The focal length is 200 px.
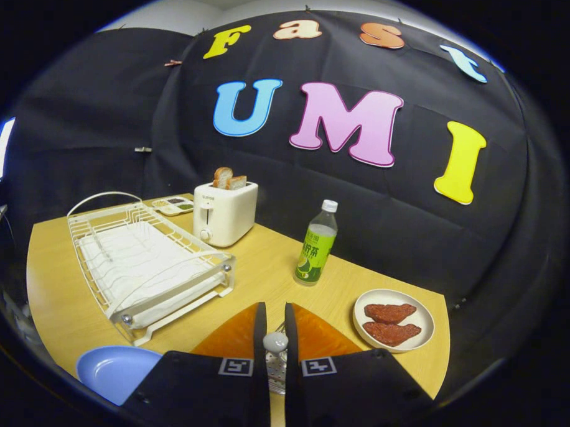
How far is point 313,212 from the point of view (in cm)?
67.6

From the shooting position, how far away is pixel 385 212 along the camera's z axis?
582mm

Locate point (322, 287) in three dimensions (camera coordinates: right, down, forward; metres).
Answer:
(0.083, 0.183, 0.408)

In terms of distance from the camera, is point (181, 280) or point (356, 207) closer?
point (181, 280)

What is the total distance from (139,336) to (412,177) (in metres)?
0.769

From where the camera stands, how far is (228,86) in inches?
27.49

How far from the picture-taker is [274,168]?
70.1 cm

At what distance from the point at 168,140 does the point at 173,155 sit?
118mm

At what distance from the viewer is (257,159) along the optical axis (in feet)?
2.365

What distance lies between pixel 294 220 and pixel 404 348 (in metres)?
0.569

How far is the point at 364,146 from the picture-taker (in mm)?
566

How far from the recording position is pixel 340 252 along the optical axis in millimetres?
663

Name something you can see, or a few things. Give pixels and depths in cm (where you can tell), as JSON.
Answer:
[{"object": "white toaster", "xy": [224, 213], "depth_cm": 44.9}, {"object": "blue plate", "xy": [114, 370]}, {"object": "spoon", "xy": [275, 342]}, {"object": "green-labelled bottle", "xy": [316, 245], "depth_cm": 37.5}, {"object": "wooden tabletop", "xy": [61, 301]}, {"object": "white wire dish rack", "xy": [148, 264]}]

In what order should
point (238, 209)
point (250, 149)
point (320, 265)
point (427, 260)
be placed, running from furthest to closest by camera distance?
point (250, 149)
point (427, 260)
point (238, 209)
point (320, 265)

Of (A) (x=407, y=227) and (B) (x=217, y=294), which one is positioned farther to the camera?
(A) (x=407, y=227)

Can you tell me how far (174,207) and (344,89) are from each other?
75.5cm

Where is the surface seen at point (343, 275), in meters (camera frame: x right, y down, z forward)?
(0.146, 0.174, 0.470)

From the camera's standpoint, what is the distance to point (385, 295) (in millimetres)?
372
